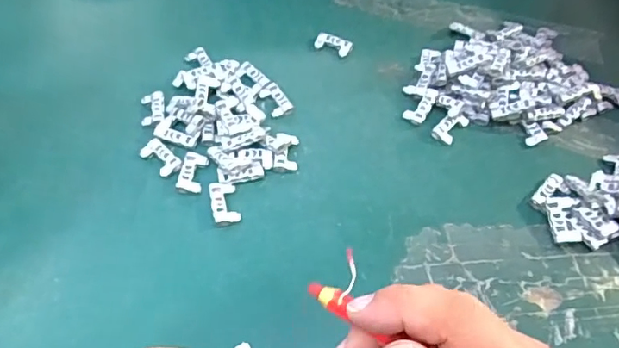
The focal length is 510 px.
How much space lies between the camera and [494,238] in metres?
0.321

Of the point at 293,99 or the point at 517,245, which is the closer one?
the point at 517,245

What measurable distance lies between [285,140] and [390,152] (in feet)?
0.241

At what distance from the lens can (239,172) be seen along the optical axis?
0.339 m

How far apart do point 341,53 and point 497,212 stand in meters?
0.179

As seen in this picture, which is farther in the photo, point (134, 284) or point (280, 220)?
point (280, 220)

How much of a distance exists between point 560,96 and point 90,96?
353mm

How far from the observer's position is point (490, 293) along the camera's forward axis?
11.69 inches

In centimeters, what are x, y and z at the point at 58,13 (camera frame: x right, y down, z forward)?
(-22.1, -14.1, 44.6)

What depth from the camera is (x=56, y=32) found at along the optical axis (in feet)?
1.412

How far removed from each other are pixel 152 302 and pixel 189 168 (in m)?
0.095

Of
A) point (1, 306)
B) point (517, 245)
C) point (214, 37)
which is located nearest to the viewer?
point (1, 306)

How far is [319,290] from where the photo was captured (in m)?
0.215

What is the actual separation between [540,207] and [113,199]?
10.90 inches

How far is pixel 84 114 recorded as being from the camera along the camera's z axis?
37.5cm

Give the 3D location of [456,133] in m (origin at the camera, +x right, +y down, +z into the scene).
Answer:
(0.107, -0.030, 0.370)

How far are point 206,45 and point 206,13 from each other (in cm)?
4.6

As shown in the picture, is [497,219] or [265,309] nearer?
[265,309]

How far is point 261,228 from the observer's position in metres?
0.320

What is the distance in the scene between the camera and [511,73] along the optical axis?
1.250ft

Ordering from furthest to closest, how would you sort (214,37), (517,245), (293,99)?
(214,37) > (293,99) > (517,245)

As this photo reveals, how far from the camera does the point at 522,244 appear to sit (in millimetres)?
319

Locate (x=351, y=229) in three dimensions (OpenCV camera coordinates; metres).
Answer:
(0.026, 0.035, 0.320)
